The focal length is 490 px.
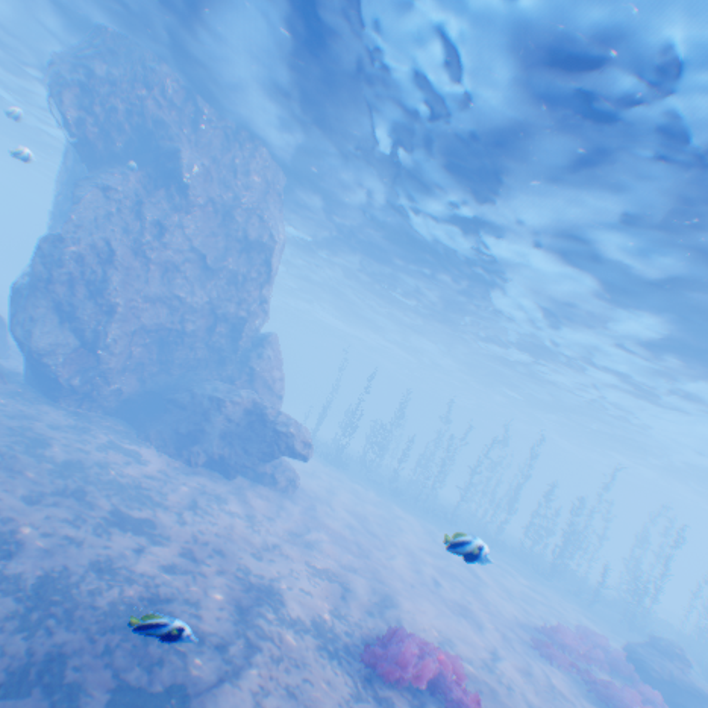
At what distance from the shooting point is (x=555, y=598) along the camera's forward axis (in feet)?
82.8

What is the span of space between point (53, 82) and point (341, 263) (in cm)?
1895

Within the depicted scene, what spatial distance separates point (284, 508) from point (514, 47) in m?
14.8

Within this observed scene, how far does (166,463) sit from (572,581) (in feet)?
96.5

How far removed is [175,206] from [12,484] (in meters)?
12.1

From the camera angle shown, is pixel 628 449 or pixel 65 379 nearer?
pixel 65 379

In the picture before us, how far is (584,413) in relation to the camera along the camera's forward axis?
43.3 metres

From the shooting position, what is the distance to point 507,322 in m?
28.9

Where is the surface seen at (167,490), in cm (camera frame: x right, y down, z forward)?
(-536, 393, 1332)

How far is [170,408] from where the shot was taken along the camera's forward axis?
18349 mm

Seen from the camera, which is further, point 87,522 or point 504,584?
point 504,584

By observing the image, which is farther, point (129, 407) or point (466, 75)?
point (129, 407)

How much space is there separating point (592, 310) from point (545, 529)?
756 inches

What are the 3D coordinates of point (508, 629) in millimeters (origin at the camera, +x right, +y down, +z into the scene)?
(5172, 9319, 15844)

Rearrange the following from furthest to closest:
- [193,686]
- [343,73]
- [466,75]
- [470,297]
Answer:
[470,297]
[343,73]
[466,75]
[193,686]

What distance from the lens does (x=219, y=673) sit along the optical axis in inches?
271

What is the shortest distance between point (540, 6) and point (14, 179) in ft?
284

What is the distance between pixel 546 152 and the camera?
13569mm

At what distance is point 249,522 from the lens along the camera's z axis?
14.0 metres

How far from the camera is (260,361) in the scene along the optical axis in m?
21.3

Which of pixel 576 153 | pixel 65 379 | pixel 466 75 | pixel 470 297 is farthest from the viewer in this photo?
pixel 470 297

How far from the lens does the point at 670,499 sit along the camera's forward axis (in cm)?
7511

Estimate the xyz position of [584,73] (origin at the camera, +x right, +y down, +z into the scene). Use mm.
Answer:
(4685, -5683, 10781)
